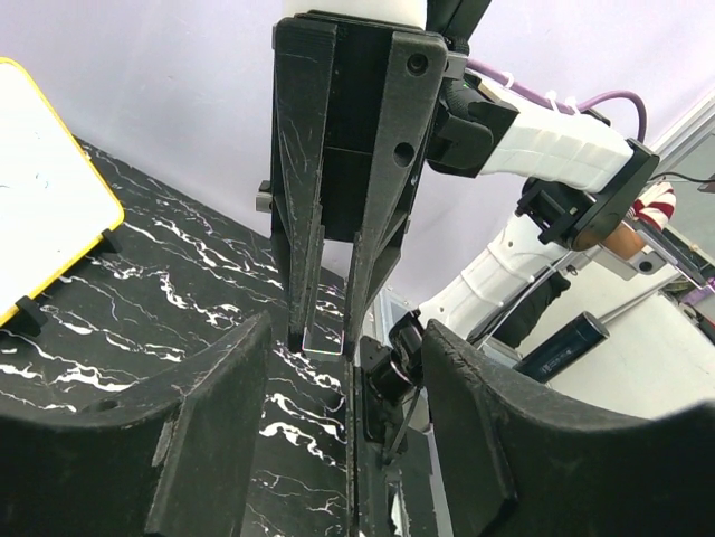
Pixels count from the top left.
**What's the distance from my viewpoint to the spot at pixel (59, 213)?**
It's 48.1 centimeters away.

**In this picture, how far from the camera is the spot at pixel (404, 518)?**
Approximately 52.4 centimeters.

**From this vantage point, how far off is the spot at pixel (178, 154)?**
74.9 centimeters from the camera.

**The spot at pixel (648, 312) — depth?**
About 235.0 centimeters from the camera.

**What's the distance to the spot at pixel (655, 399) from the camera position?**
The camera is 207.5 centimeters from the spot at pixel (655, 399).

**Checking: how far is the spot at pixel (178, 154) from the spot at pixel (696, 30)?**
It's about 83.3 centimeters.

